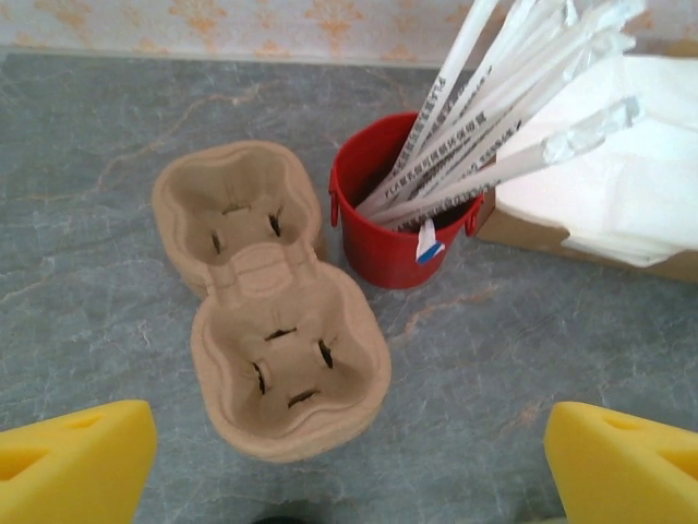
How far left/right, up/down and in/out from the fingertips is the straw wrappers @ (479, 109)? 7.6 centimeters to the right; 4.3 centimeters up; 20.0 centimeters forward.
